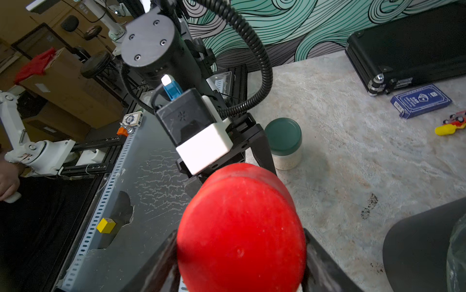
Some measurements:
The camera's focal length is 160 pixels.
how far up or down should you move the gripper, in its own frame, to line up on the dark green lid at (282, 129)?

The gripper's vertical error to the dark green lid at (282, 129), expressed in its own frame, is 4.6 centimeters down.

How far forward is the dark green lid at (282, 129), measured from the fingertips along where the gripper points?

The dark green lid at (282, 129) is 27.5 centimeters ahead.

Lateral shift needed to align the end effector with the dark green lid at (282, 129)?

9.7 centimeters to the right or so.

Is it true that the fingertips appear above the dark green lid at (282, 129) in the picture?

No.

